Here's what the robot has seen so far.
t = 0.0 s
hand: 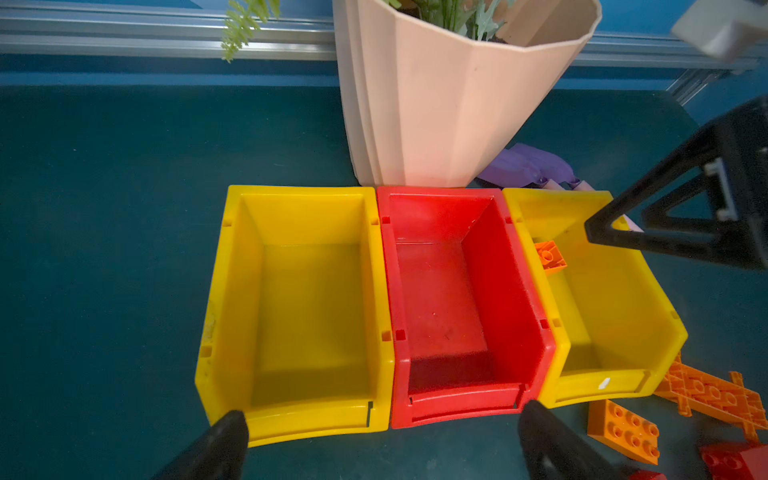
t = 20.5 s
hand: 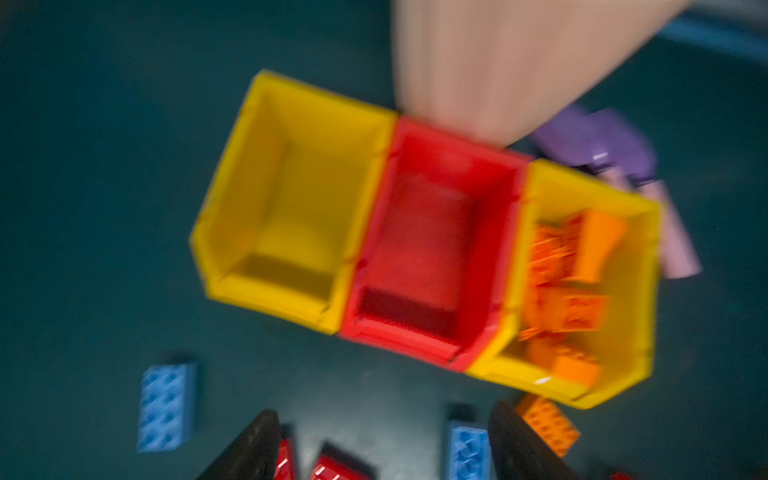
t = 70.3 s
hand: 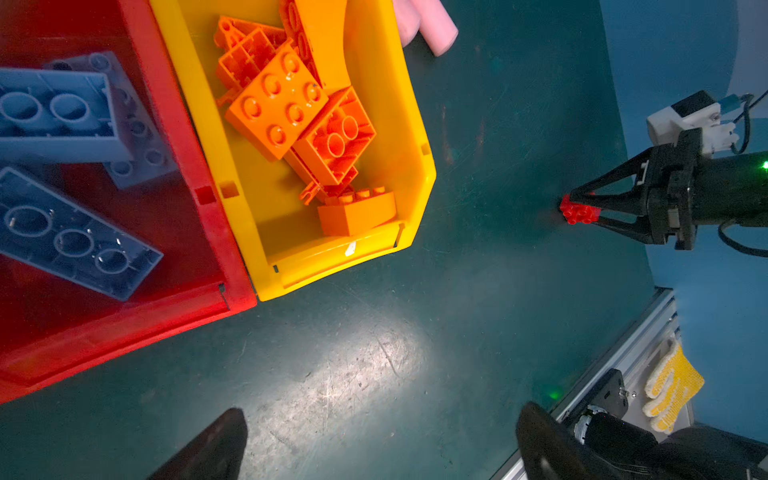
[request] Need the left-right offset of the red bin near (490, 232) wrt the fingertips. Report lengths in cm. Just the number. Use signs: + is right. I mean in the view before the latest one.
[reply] 10.5
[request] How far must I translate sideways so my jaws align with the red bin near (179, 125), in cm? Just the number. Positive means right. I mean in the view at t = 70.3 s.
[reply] -8.1
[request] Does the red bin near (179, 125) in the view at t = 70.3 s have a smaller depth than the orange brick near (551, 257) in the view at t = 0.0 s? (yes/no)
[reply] yes
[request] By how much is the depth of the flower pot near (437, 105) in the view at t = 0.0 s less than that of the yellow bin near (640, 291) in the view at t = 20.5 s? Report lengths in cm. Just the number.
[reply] 4.1
